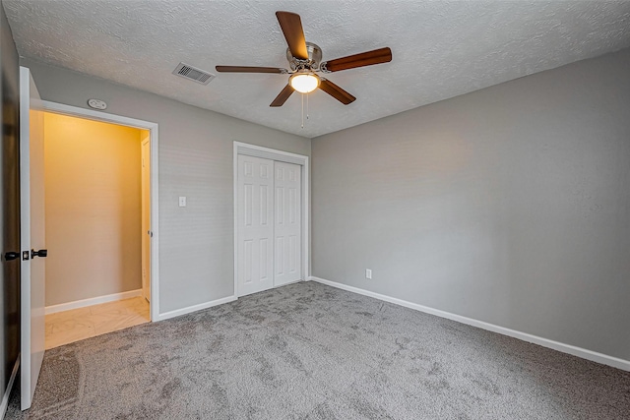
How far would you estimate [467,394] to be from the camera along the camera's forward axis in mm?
1758

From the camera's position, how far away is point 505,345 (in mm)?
2375

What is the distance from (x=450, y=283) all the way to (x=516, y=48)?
87.2 inches

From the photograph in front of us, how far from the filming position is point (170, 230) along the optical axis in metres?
2.95

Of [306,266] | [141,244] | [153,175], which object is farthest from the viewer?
[306,266]

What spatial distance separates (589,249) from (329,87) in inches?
96.9

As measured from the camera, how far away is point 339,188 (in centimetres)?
409

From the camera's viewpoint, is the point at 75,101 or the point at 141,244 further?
the point at 141,244

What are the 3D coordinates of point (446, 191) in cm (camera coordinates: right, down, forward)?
(145, -21, 296)

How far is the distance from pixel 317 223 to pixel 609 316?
10.8 ft

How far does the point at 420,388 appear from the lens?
1.83 metres

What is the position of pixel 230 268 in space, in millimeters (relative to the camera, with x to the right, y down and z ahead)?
(-1092, 753, 3484)

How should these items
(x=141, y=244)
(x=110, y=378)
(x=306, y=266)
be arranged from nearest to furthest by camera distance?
(x=110, y=378)
(x=141, y=244)
(x=306, y=266)

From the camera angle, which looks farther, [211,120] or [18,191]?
[211,120]

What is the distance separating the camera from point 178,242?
9.87ft

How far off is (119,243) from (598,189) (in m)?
5.16

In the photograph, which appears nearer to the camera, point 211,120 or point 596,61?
point 596,61

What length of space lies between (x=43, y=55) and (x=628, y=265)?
4804 mm

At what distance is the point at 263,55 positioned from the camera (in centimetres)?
210

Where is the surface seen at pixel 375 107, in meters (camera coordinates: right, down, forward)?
(0.71, -1.20, 3.14)

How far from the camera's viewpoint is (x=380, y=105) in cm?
309

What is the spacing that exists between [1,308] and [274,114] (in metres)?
2.86

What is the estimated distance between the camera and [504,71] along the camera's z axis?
2.34m
